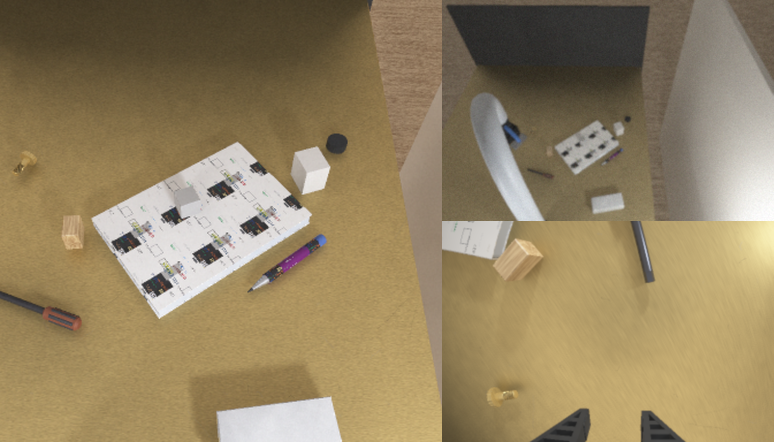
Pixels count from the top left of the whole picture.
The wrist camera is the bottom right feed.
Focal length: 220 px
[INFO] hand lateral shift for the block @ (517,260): Left: 3.4in.
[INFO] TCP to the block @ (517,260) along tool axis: 2.6in.
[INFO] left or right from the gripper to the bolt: Left.
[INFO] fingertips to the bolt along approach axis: 3.1in.
